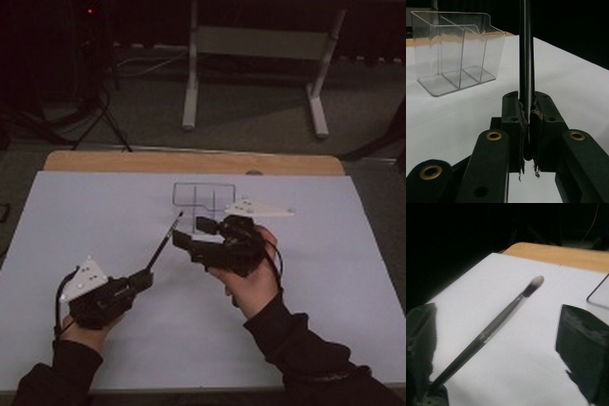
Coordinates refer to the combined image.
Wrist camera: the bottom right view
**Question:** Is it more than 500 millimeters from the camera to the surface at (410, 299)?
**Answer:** yes

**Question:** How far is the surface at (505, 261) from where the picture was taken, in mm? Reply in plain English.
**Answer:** 547 millimeters from the camera.

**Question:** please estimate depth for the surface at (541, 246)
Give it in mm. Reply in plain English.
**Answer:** About 603 millimeters from the camera.

